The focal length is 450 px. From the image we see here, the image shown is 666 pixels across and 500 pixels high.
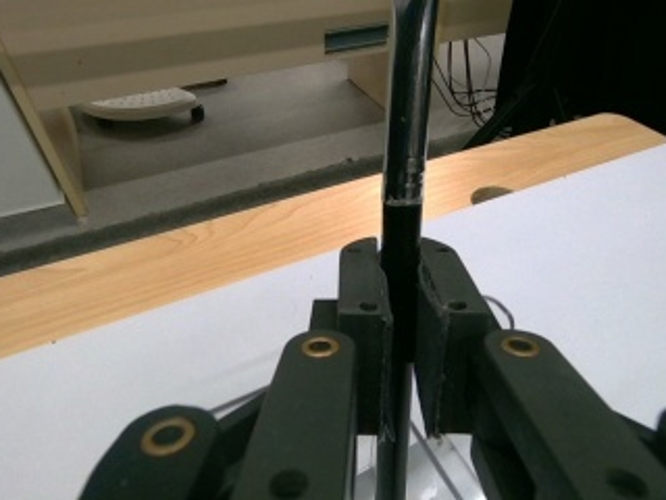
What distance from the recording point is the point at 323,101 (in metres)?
1.891

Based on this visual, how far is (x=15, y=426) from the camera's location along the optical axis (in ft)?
0.747

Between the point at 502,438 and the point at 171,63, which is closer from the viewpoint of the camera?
the point at 502,438

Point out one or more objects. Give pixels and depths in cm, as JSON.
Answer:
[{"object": "upright pen", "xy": [402, 209], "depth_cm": 8.7}]

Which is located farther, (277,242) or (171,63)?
(171,63)

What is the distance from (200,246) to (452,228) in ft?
0.631

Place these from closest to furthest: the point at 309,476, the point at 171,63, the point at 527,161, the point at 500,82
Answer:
the point at 309,476, the point at 527,161, the point at 171,63, the point at 500,82

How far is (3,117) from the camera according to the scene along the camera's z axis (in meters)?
1.071

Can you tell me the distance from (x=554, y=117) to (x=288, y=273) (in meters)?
1.359

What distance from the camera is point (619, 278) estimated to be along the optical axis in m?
0.297

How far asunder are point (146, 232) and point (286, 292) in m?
1.122

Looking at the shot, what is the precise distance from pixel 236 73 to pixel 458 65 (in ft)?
3.043

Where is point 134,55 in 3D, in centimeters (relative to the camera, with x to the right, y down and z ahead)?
(-49.6, -48.7, 114.0)

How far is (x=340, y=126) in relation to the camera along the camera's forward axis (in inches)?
68.59

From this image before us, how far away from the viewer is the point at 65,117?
1.524 m

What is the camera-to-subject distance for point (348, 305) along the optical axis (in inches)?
3.08

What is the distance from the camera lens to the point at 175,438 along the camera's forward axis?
5.9 centimetres

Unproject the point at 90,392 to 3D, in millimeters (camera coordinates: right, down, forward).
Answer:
(-127, 75, 241)
